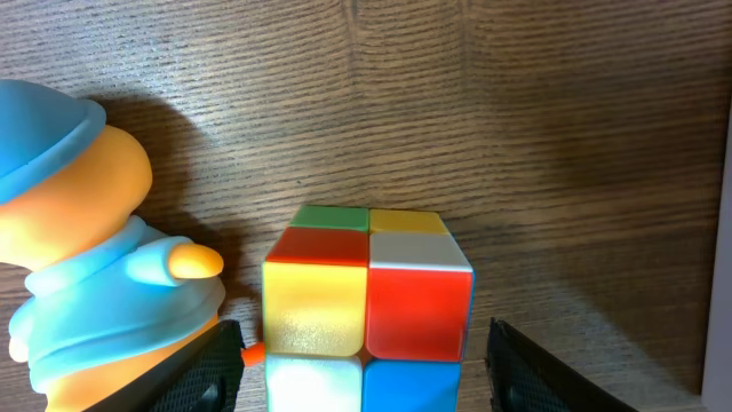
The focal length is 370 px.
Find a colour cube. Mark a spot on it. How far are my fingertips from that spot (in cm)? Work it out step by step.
Where the fingertips would meet: pixel (362, 338), depth ≈ 9.5 cm
Colour cube: pixel (367, 270), depth ≈ 8.6 cm
Forward = object depth - fingertip depth = 8.6 - 9.5 = -0.9 cm
Right of the fingertips ≈ 0.1 cm
Down from the fingertips ≈ -1.9 cm
Total distance = sqrt(forward^2 + right^2 + down^2) = sqrt((-0.9)^2 + 0.1^2 + (-1.9)^2) = 2.1 cm
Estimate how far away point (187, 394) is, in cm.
6.8
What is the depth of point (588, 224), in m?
0.14
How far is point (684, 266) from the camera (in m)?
0.14
